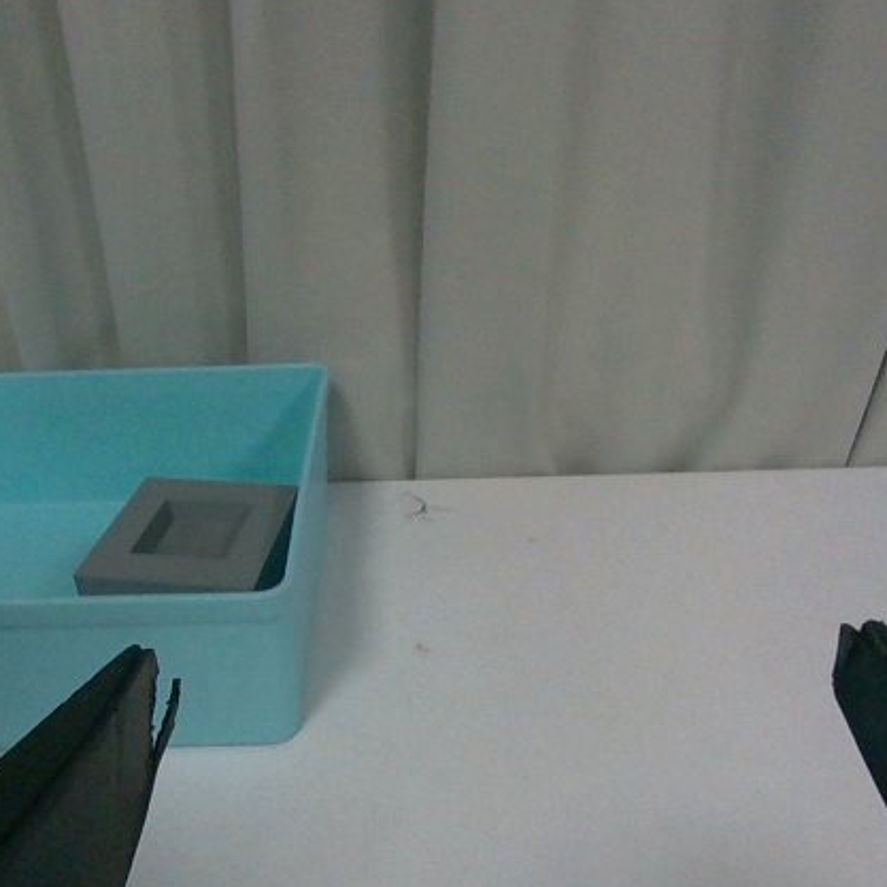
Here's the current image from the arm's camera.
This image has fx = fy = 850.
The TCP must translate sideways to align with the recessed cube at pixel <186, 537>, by 0.122 meters to the left.
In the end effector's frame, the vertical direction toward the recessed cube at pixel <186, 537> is down.
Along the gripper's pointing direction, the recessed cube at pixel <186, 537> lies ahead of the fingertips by 0.295 meters.
